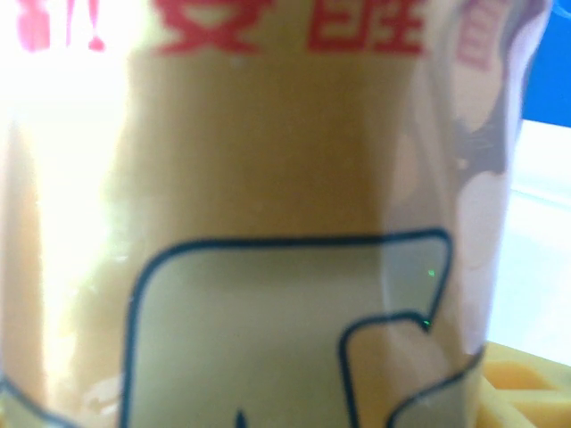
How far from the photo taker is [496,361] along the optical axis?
74 mm

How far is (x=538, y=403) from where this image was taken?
0.186ft

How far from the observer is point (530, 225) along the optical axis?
55.2 centimetres

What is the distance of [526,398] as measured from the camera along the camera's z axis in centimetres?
5.8

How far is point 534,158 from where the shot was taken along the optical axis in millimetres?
563

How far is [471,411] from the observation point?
54mm
